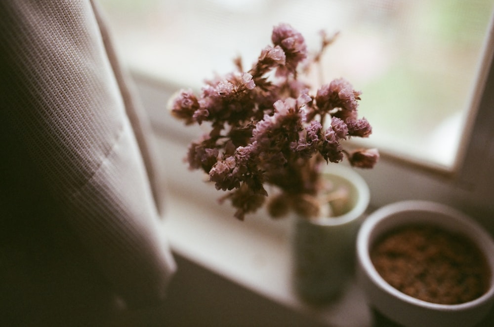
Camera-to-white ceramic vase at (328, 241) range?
41.0 centimeters.
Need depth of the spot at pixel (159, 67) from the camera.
52.6 centimeters.
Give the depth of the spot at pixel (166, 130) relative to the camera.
54.4 centimeters.
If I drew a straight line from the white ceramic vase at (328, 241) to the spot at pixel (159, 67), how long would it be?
23.2 centimeters.
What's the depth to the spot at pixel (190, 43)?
49.8 centimeters.
